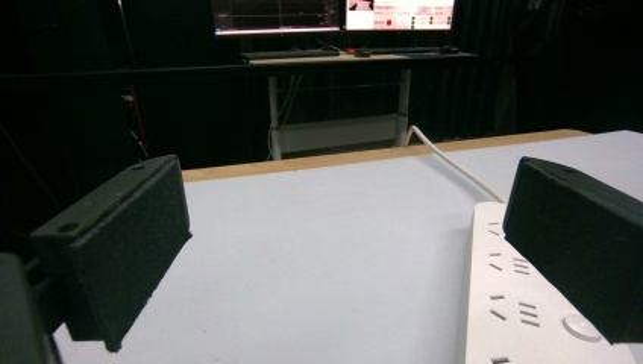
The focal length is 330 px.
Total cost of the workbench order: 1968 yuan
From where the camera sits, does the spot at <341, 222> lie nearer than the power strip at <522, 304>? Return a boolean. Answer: false
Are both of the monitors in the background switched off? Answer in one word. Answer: No
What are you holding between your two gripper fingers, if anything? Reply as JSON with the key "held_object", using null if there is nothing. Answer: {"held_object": null}
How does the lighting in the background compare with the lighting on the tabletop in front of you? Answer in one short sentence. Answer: The background is much darker than the tabletop.
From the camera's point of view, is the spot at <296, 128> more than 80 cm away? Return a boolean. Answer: true
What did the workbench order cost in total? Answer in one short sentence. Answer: The workbench order cost 1968 yuan in total.
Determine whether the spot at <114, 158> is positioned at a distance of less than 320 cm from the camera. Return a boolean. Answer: true
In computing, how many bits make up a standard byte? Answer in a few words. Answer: Eight bits
